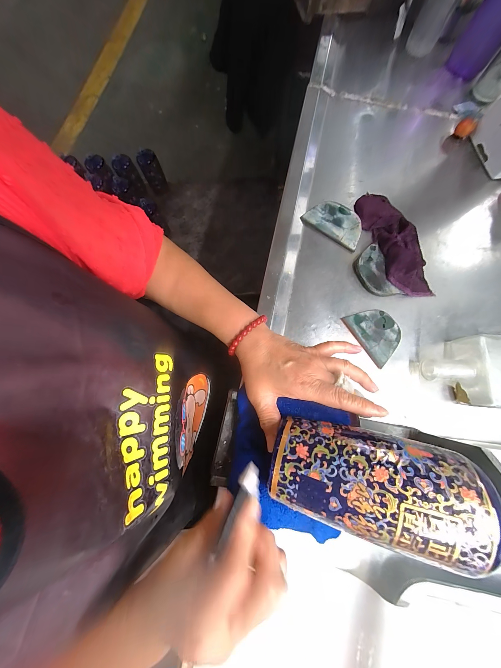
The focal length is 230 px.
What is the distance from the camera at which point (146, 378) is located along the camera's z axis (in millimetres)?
195

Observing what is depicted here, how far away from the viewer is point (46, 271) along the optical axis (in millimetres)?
152

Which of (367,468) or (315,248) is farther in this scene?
(315,248)

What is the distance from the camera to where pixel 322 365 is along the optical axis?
0.815ft

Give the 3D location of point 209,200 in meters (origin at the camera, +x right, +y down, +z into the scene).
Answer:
(-0.192, -0.627, 1.068)

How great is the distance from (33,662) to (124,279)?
0.273m

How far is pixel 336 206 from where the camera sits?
1.187ft

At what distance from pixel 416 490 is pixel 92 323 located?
263 millimetres

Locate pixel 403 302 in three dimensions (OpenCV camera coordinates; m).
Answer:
(0.230, -0.047, 0.340)

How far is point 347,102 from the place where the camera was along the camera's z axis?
0.436 metres

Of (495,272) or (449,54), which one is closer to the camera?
(495,272)

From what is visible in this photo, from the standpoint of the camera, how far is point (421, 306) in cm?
34.2

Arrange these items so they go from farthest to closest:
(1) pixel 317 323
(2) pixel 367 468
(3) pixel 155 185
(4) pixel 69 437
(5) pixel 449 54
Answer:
1. (3) pixel 155 185
2. (5) pixel 449 54
3. (1) pixel 317 323
4. (2) pixel 367 468
5. (4) pixel 69 437

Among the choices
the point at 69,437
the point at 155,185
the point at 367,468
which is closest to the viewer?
the point at 69,437

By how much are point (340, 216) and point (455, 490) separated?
14.10 inches

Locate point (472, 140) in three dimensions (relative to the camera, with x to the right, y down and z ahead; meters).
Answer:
(0.405, -0.352, 0.410)

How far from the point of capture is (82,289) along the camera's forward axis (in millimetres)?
172

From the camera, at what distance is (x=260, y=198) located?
1043mm

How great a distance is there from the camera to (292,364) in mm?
236

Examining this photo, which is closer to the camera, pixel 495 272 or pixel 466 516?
pixel 466 516

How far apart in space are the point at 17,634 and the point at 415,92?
88.5 cm

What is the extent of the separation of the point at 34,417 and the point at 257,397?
6.61 inches

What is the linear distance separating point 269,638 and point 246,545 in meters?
0.364
